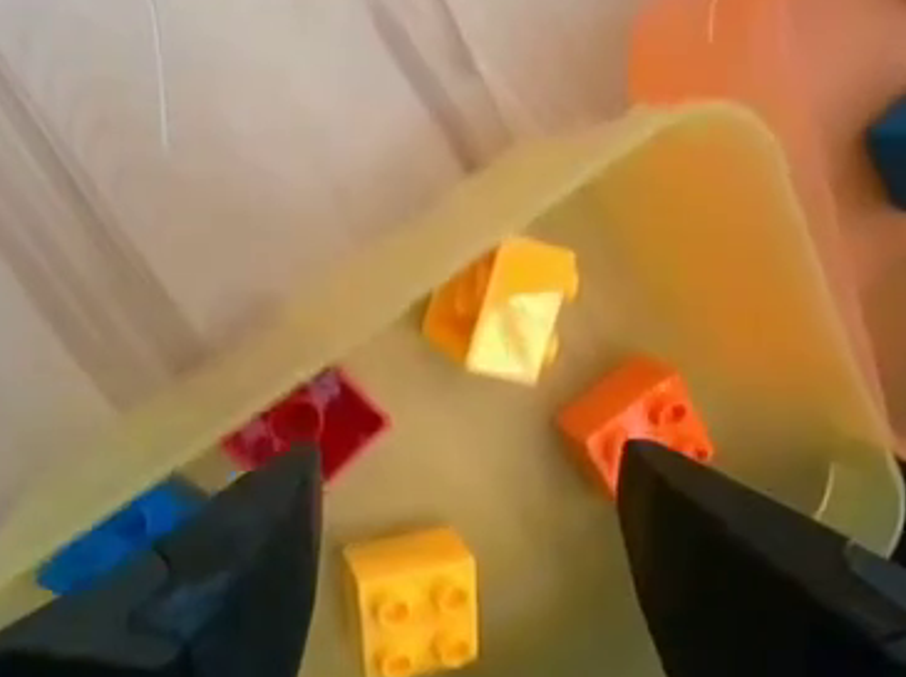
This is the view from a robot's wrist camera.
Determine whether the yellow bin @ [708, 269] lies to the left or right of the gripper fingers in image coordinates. right
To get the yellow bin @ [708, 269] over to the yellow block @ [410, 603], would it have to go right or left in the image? left
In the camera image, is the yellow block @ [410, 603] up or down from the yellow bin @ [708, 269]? down
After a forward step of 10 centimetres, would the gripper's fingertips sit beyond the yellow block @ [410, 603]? yes
